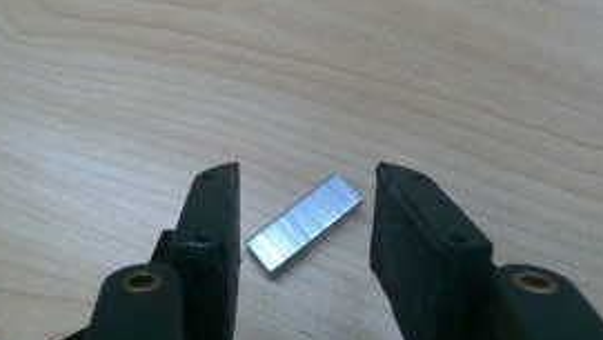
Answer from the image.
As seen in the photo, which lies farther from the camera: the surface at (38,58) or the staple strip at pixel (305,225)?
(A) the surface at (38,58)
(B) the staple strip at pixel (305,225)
A

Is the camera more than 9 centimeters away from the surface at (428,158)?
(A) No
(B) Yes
B

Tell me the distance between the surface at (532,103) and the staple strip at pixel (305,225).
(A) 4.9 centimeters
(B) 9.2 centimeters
B

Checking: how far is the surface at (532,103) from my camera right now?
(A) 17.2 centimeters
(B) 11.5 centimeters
A

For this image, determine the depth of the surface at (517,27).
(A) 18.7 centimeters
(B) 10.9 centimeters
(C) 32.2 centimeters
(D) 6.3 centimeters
A

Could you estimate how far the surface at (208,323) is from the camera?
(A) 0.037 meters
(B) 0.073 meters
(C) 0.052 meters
B

